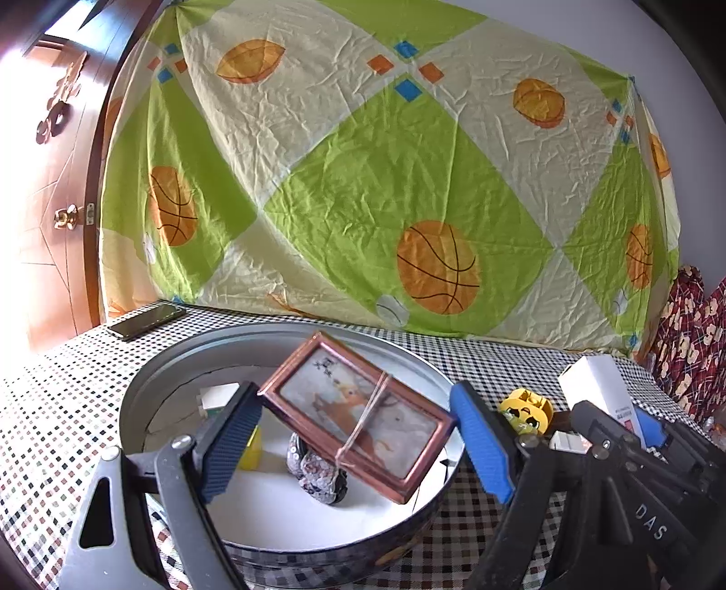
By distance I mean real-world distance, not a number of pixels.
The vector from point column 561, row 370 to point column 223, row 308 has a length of 65.2 centimeters.
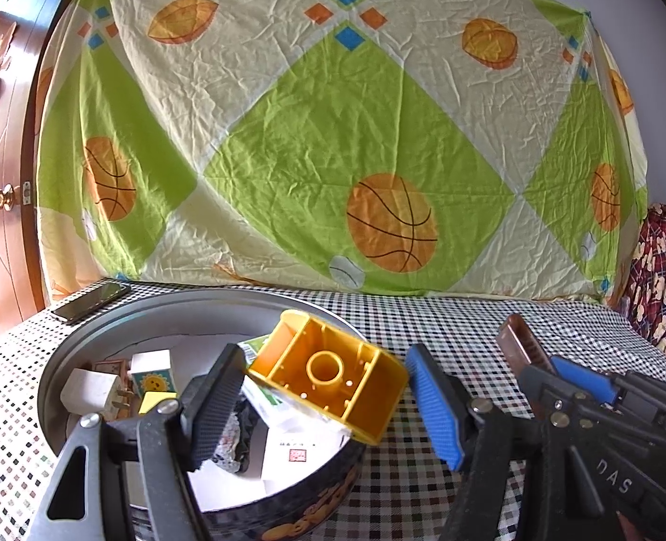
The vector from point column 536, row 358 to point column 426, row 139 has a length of 37.6 centimeters.
